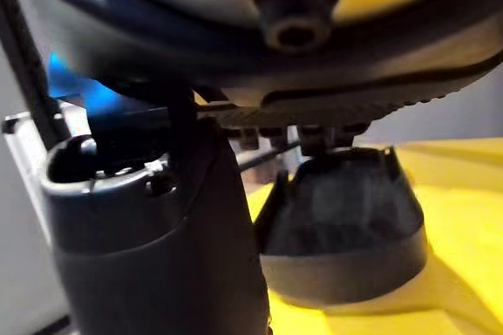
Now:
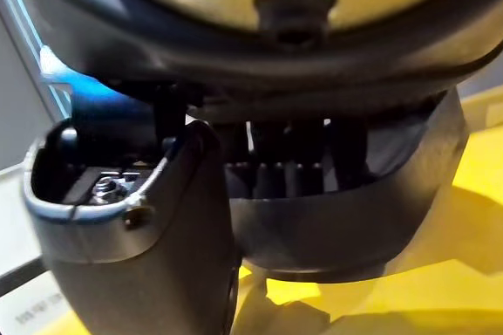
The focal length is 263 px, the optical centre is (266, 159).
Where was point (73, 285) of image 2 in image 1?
on the gripper
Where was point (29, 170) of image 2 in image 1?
on the gripper
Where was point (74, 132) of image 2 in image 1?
on the gripper
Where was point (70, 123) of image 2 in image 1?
on the gripper
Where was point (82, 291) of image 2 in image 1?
on the gripper
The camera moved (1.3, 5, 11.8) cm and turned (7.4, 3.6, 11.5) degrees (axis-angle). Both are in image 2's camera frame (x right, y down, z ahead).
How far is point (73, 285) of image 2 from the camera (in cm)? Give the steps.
Same point in image 1: it moves with the camera, so can't triangulate
Depth by eye ≈ 5.7 cm
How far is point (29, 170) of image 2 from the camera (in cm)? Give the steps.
Same point in image 1: it moves with the camera, so can't triangulate
Depth by eye ≈ 5.9 cm
